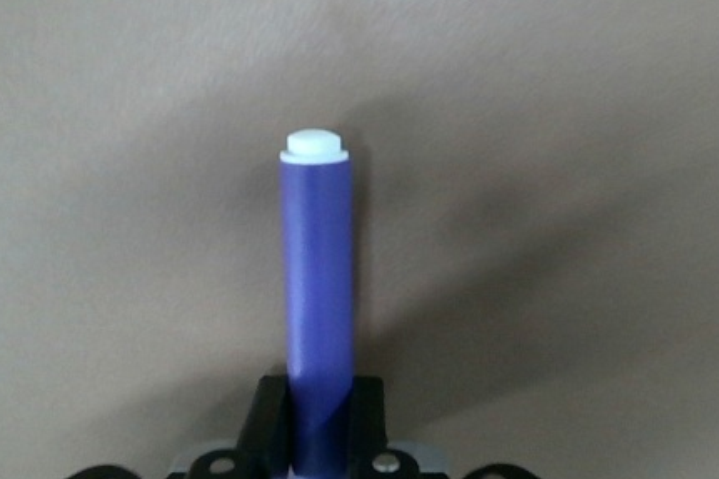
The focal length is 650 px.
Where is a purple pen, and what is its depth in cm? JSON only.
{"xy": [314, 162], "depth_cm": 13.0}
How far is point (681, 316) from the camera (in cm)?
15.5
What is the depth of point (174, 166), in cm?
15.3
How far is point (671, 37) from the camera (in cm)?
14.4
